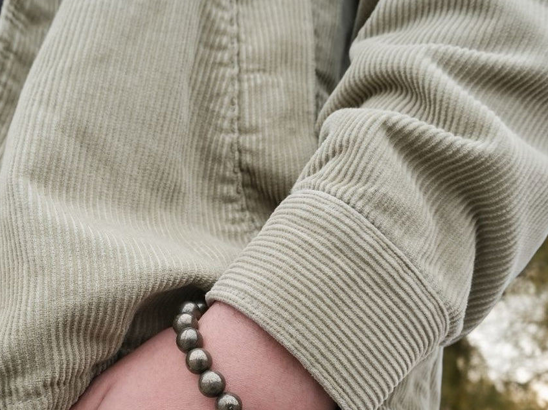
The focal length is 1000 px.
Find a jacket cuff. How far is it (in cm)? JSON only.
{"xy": [336, 299], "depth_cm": 43.5}
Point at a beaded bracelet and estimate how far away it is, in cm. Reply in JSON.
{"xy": [235, 405], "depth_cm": 43.0}
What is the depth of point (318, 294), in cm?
43.3
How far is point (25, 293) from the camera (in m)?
0.449
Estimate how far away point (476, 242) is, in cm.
47.5
